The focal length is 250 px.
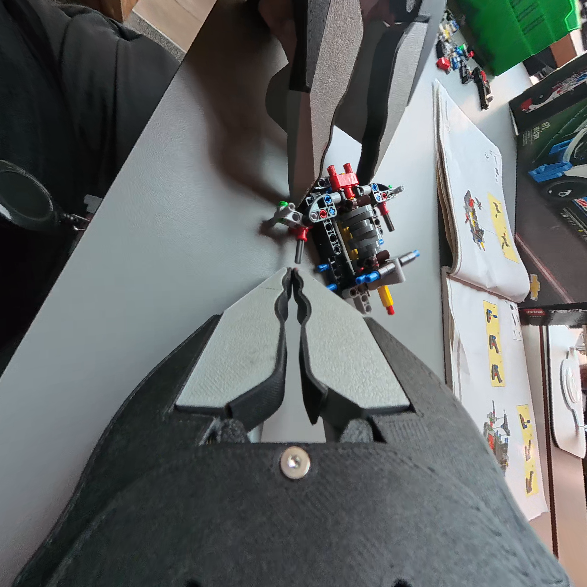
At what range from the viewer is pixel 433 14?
0.139m

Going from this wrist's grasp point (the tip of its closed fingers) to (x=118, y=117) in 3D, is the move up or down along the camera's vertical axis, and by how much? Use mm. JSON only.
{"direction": "up", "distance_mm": 144}

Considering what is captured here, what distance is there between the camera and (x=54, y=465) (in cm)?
9.6

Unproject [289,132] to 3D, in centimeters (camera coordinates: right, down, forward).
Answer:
(-0.2, -9.2, 14.0)

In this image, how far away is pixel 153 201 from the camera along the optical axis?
0.128 meters

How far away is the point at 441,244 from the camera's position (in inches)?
10.89

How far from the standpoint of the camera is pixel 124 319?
0.376 ft

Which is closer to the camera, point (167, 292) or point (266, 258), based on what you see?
point (167, 292)

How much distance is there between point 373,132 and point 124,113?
0.223m

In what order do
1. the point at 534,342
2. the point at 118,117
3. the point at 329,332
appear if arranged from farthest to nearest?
the point at 534,342 > the point at 118,117 > the point at 329,332

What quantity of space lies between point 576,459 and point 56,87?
0.823m

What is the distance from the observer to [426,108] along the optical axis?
301 mm

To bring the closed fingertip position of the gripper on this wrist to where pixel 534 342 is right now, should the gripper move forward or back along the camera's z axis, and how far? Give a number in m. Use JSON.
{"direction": "forward", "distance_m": 0.240}

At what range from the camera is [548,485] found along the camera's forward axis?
1.126 feet

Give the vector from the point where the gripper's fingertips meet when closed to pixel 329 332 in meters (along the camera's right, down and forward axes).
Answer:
(0.013, 0.028, -0.064)

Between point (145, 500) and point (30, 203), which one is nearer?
point (145, 500)

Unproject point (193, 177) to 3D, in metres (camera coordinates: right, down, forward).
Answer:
(-0.057, -0.066, 0.140)

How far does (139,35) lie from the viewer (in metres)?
0.275

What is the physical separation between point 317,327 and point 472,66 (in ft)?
1.886

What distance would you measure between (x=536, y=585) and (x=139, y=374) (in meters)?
0.133

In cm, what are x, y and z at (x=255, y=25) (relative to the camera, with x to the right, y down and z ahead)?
(-2.8, -19.3, 17.8)

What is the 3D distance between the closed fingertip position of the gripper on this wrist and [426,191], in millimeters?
218

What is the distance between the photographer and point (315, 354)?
80 millimetres

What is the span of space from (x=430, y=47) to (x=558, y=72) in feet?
1.725

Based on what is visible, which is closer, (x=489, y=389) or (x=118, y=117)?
(x=118, y=117)

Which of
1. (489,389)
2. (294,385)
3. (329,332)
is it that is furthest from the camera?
(489,389)

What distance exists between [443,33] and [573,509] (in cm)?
73.2
